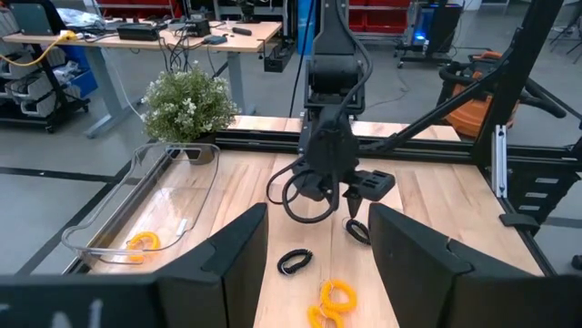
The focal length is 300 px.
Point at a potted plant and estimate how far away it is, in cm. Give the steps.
Location: (193, 109)
Edges: (143, 100), (234, 103)
Apparent size = sqrt((234 - 143)^2 + (103 - 100)^2) = 91 px
Real size: about 18.3 cm
Depth = focal length * real size / apparent size = 300 * 18.3 / 91 = 60.3 cm
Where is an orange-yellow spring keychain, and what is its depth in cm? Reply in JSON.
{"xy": [330, 309], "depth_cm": 41.4}
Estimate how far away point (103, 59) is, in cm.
239.1
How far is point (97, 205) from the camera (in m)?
1.79
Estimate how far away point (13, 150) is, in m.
2.29
